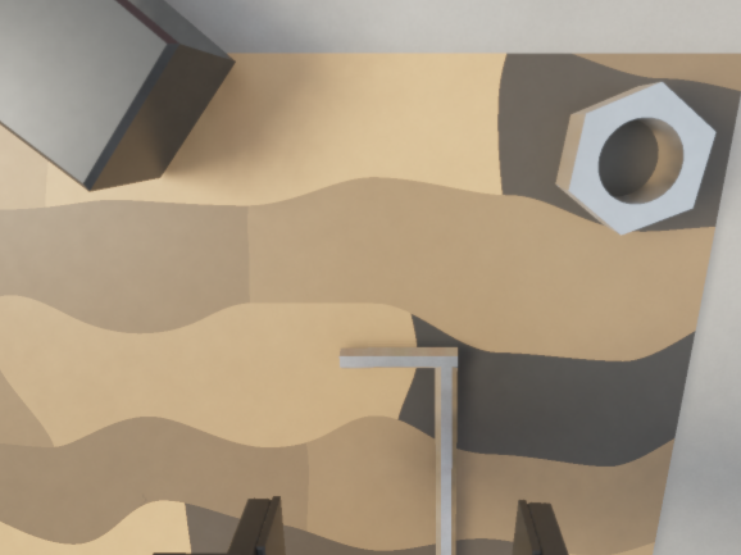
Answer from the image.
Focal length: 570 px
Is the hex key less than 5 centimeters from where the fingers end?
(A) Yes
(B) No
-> A
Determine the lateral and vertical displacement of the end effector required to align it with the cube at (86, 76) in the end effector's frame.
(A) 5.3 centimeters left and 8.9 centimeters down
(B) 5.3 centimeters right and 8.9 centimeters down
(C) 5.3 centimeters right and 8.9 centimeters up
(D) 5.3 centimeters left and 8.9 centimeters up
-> D
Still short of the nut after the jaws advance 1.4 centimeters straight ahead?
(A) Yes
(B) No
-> A
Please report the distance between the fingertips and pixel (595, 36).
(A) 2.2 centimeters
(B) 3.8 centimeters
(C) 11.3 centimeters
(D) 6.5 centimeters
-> C
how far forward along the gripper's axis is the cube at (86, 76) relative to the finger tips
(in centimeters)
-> 1.0 centimeters
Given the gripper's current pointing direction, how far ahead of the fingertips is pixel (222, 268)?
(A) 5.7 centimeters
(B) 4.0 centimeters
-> B
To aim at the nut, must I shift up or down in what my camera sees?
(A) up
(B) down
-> A
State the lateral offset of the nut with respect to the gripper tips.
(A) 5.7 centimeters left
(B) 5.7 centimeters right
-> B
